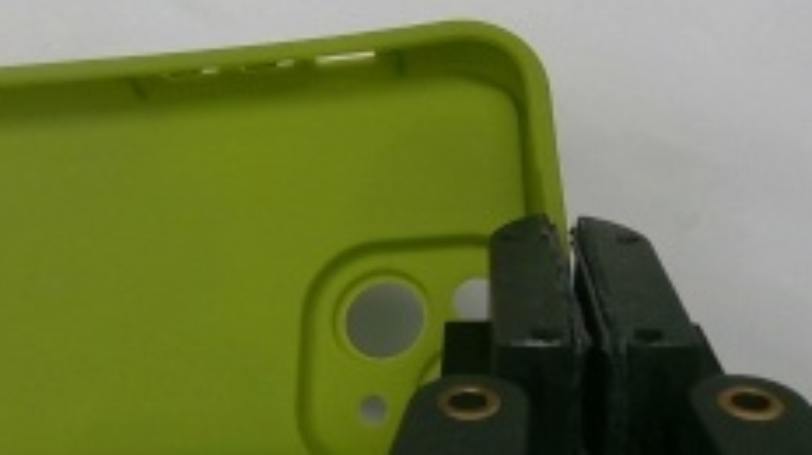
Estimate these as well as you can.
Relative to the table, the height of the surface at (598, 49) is 0 cm.
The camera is 15 cm above the table.
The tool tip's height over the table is 5 cm.
